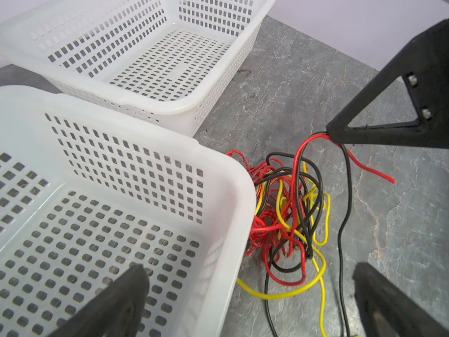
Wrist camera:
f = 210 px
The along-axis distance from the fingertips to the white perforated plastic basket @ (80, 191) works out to 0.14 metres.
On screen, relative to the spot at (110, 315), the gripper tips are higher.
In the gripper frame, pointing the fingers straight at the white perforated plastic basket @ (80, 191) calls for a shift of 0.19 metres left and 0.05 metres down.
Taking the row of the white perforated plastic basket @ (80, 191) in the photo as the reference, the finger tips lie below it.
